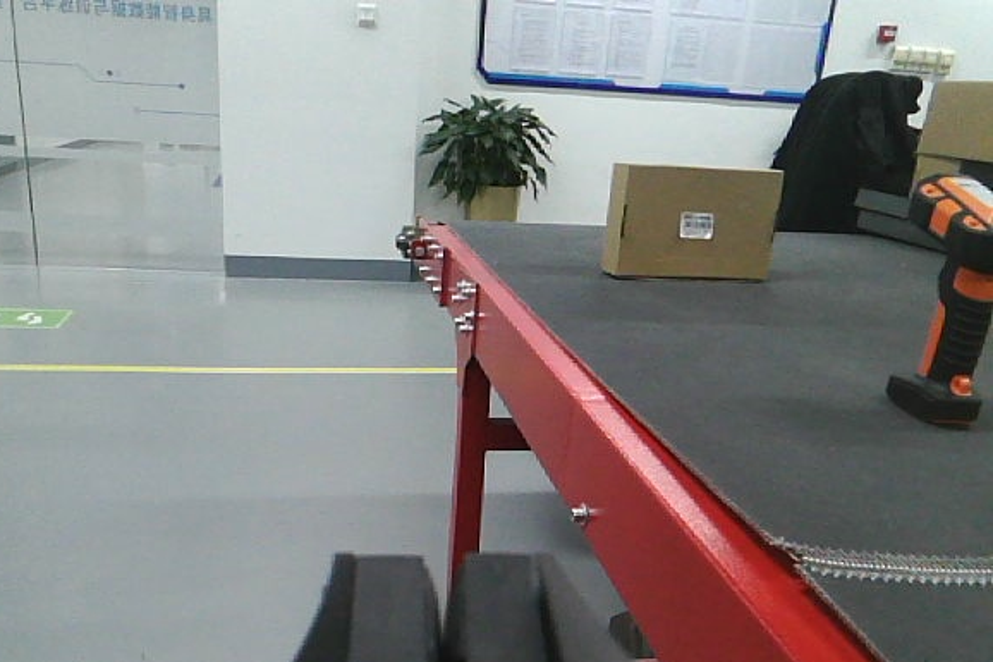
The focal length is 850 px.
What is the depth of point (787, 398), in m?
0.74
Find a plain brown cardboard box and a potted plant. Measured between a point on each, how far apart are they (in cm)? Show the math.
Plain brown cardboard box: pixel (646, 245), depth: about 107.2 cm
Potted plant: pixel (490, 145), depth: about 418.8 cm
Difference in the image plane: about 100.6 cm
Depth difference = 418.8 - 107.2 = 311.6 cm
Distance = sqrt(difference in the image plane^2 + depth difference^2) = sqrt(100.6^2 + 311.6^2) = 327.4 cm
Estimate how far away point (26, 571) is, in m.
1.74
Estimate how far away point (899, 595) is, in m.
0.43
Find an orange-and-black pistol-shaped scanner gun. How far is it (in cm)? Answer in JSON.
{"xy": [937, 193], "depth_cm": 68.9}
